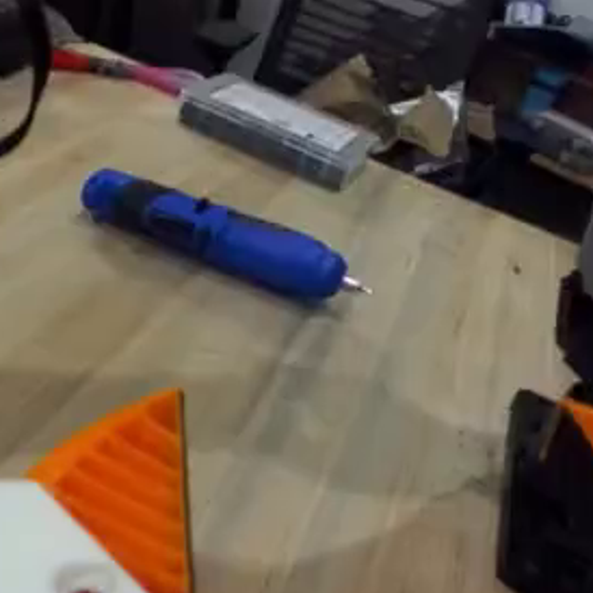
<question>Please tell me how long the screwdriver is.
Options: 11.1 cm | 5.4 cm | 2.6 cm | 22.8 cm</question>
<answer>22.8 cm</answer>
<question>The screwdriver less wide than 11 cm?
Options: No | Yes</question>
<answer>Yes</answer>
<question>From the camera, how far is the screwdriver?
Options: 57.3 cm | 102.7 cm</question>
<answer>57.3 cm</answer>
